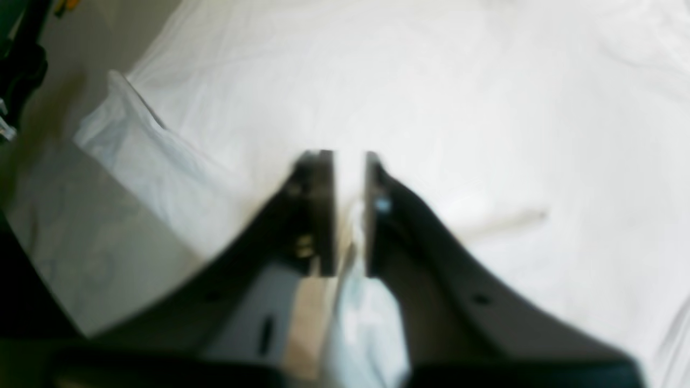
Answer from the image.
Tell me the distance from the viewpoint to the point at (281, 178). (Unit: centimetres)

Roughly 29.8 cm from the viewpoint.

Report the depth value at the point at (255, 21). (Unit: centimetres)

I'd say 37.3 cm.

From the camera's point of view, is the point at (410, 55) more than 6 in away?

yes

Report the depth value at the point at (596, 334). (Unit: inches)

7.5 in.

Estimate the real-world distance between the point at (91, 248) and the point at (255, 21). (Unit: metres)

My estimate is 0.343 m.

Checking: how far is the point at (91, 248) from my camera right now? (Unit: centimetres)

It's about 35.2 cm away.

